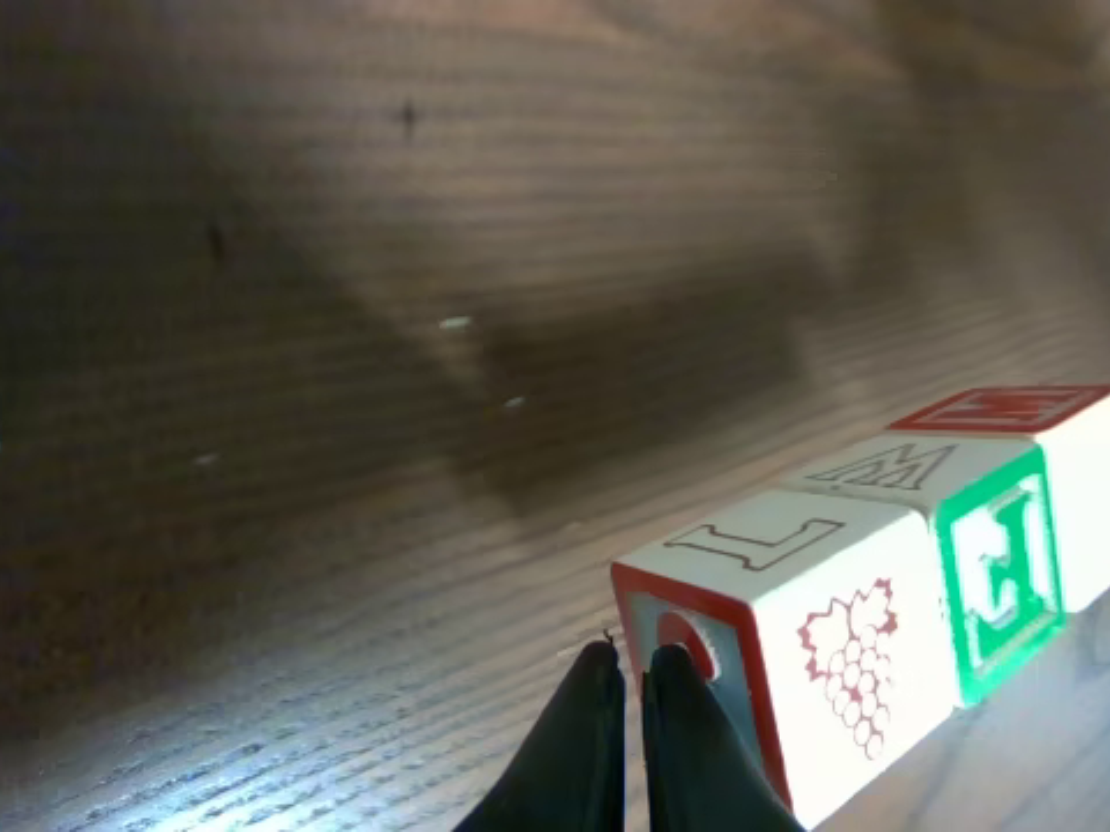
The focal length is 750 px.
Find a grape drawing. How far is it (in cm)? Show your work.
Position in the image: (845, 634)
Edges: (844, 602), (864, 751)
Size in the image = sqrt((864 - 844)**2 + (751 - 602)**2) = 150 px
Real size ~ 1.9 cm
Distance = focal length * real size / size in the image = 750 * 1.9 / 150 = 9.5 cm
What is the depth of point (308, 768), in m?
0.12
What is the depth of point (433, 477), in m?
0.13
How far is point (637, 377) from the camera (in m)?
0.16
